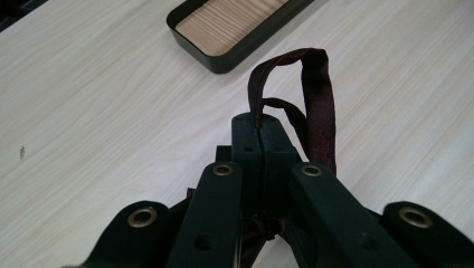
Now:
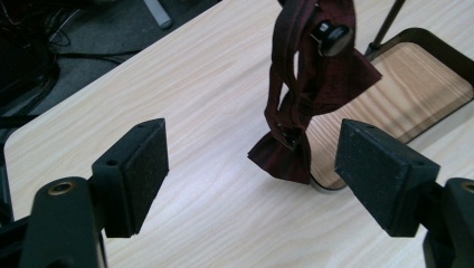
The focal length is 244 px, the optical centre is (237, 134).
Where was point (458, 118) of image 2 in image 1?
[323, 0]
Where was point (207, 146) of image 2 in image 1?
[115, 63]
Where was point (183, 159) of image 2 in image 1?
[94, 77]
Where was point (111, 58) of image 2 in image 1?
hidden
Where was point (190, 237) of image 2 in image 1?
[103, 137]
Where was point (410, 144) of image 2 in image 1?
[289, 24]
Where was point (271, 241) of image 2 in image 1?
[177, 121]
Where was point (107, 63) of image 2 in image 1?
hidden
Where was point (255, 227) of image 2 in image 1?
[162, 114]
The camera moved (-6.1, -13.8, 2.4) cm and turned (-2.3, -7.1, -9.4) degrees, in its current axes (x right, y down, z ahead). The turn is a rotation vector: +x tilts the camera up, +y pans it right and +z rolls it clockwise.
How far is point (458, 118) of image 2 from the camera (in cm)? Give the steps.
In image 1: (323, 0)
Lens distortion: small
Without the rotation = (323, 0) rotated by (2.3, 7.1, 9.4) degrees = (385, -2)
Shift in y = -2 − 118 = -120 px
Pixels from centre = -2 − 134 = -136 px
Depth = (focal length × move down − pixels from centre × move ahead) ÷ shift = (244 × (-13.8) − (-136) × 2.4) ÷ (-120) = (-3367.2 − (-326.4)) ÷ (-120) = -3040.8 ÷ (-120) = 25.3 cm
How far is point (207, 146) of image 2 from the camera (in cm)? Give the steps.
In image 1: (115, 63)
Lens distortion: small
Without the rotation = (115, 63) rotated by (2.3, 7.1, 9.4) degrees = (163, 40)
Shift in y = 40 − 146 = -106 px
Pixels from centre = 40 − 134 = -94 px
Depth = (focal length × move down − pixels from centre × move ahead) ÷ shift = (244 × (-13.8) − (-94) × 2.4) ÷ (-106) = (-3367.2 − (-225.6)) ÷ (-106) = -3141.6 ÷ (-106) = 29.6 cm
